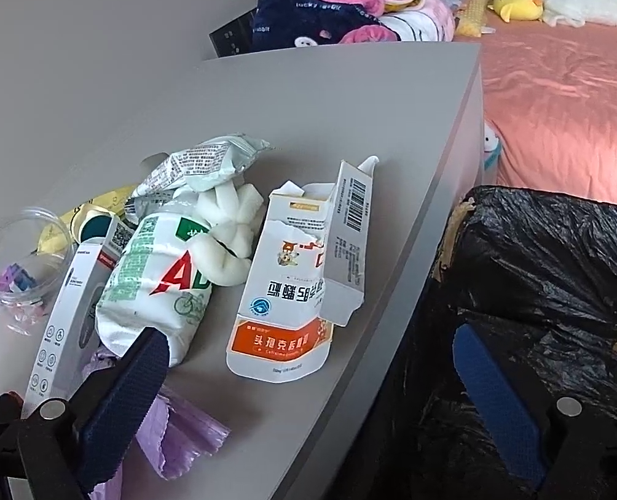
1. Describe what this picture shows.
A gripper reaches toward a grey tabletop scattered with empty packaging, including torn boxes and crumpled wrappers, with a black plastic bag beside it and pink bedding behind.
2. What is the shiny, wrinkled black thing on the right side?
a black plastic bag
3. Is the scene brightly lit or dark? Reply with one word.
Bright
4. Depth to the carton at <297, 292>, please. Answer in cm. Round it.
Its depth is about 20 cm.
